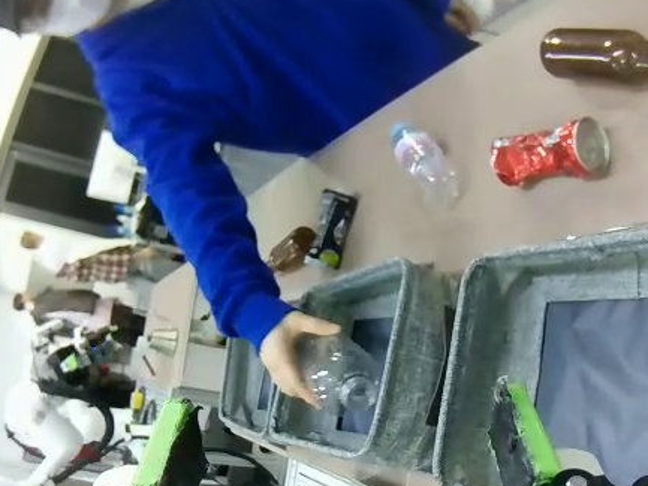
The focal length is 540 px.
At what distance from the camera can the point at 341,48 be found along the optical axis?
897 mm

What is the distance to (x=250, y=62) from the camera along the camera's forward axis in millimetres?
870

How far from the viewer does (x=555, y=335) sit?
0.467 meters

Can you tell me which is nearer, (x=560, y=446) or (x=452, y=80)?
(x=560, y=446)

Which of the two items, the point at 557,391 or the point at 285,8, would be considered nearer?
the point at 557,391

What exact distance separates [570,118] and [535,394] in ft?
0.922

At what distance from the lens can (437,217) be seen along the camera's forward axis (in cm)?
69.4

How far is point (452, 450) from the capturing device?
462 mm

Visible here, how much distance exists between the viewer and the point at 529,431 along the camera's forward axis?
122mm

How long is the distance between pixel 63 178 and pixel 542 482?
5.868m

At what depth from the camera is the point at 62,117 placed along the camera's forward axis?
17.108ft

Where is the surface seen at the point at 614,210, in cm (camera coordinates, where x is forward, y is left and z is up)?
(45.0, -26.4, 3.3)

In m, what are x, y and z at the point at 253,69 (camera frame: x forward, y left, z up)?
(0.879, 0.117, 0.291)

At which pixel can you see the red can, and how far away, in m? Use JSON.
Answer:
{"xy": [551, 153], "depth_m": 0.481}

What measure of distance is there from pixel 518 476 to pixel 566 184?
451 mm

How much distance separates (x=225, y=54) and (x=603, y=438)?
2.512ft

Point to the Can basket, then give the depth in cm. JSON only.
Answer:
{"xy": [606, 248], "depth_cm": 36.9}

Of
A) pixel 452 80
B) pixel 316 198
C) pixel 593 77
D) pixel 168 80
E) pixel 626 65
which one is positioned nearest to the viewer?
pixel 626 65

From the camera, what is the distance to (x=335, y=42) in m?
0.889
